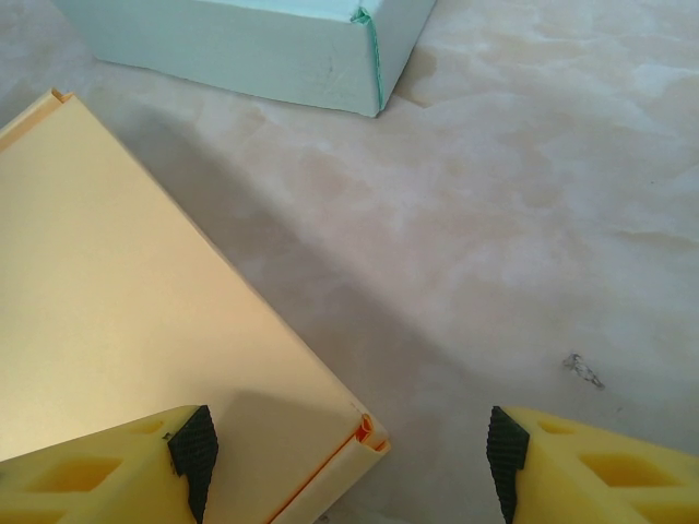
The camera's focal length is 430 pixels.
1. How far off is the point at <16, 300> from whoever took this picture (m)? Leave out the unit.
0.117
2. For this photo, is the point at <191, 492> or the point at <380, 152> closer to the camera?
point at <191, 492>
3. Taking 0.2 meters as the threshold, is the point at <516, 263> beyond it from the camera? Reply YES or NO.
NO
